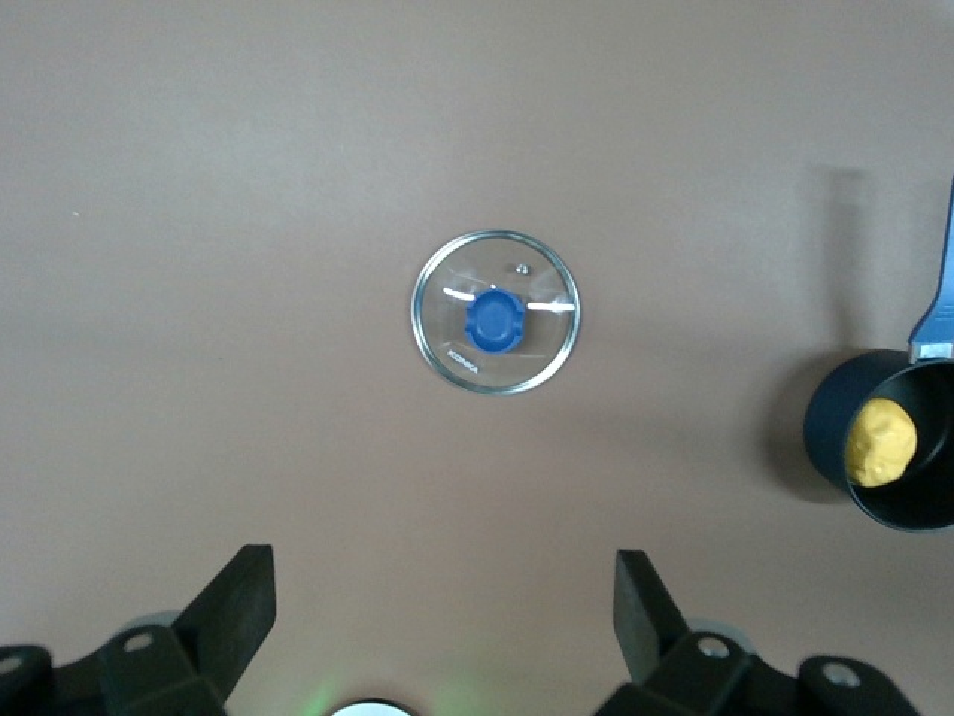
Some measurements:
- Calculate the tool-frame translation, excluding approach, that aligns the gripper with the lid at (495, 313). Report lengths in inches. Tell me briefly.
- Shift 0.9 inches right and 3.0 inches up.
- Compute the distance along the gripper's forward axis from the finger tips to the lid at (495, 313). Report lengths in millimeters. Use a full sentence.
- The forward offset of the lid at (495, 313) from the gripper's fingertips along the gripper's axis is 393 millimeters.
